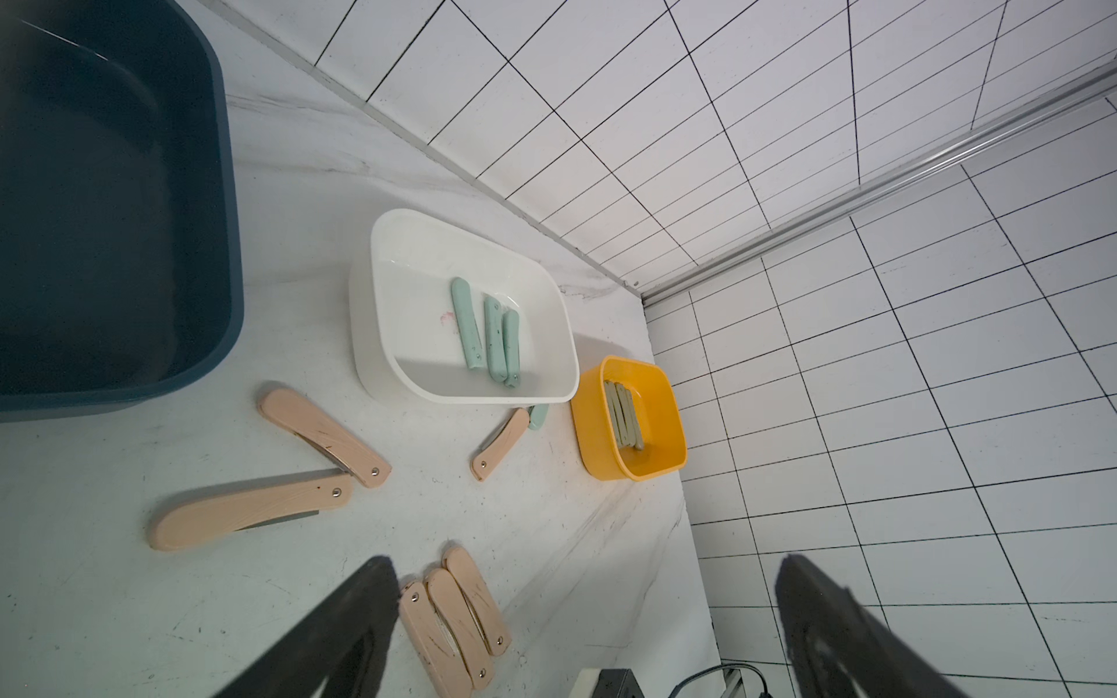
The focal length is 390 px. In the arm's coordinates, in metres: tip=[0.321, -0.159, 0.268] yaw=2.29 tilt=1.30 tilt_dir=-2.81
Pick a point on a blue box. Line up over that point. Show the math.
Blue box: at (223, 181)
Where the gripper would land: (208, 621)
Gap right in the image ≈ -0.104 m (measured parallel to the ground, though from here the point appears right of the landing spot)
Gap up in the image ≈ 0.195 m
Image right, in the arm's axes = (cos(yaw), sin(yaw)) = (cos(2.29), sin(2.29)) = (-0.659, 0.752)
Image up, in the arm's axes = (-sin(yaw), cos(yaw)) = (-0.752, -0.659)
Move = gap right × image right + gap up × image up = -0.104 × (-0.659, 0.752) + 0.195 × (-0.752, -0.659) = (-0.078, -0.207) m
Goal = tip + move = (0.321, -0.159) + (-0.078, -0.207) = (0.243, -0.366) m
Distance to move = √((-0.078)² + (-0.207)²) = 0.221 m
Already lined up (within 0.02 m)? 0.221 ≥ 0.02, so no
